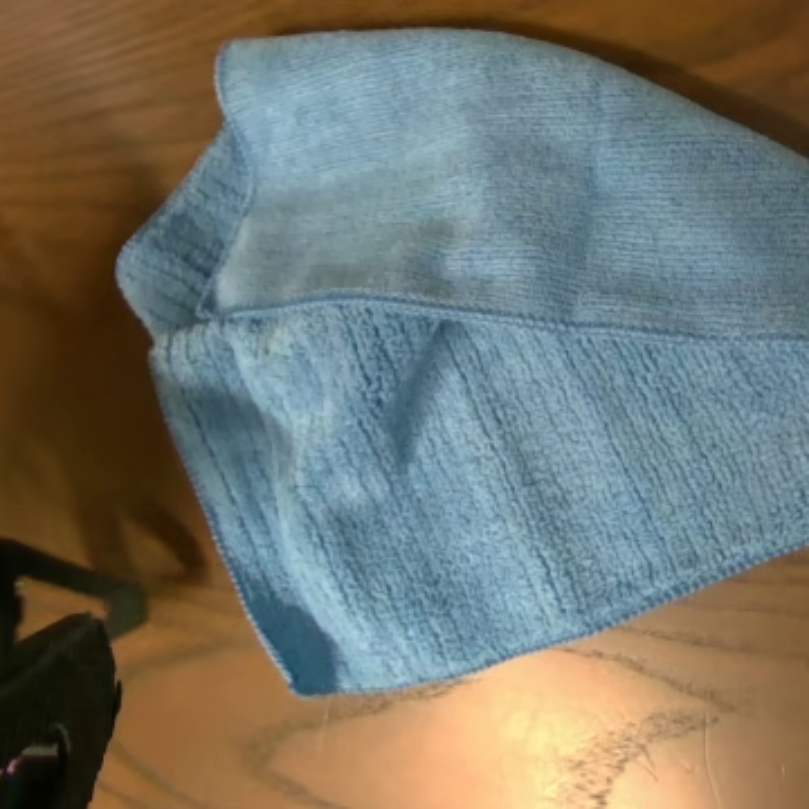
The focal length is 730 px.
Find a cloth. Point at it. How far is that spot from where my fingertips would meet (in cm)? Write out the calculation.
Where the fingertips would meet: at (454, 669), depth ~ 9.5 cm
Cloth: at (569, 356), depth ~ 23.1 cm
Ahead = object depth - fingertip depth = 23.1 - 9.5 = 13.6 cm
Right of the fingertips ~ 3.6 cm
Down from the fingertips ~ -4.9 cm
Distance = sqrt(ahead**2 + right**2 + down**2) = sqrt(13.6**2 + 3.6**2 + (-4.9)**2) = 14.9 cm
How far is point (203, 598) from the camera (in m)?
0.308
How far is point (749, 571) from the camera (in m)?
0.211
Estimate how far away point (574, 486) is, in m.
0.231
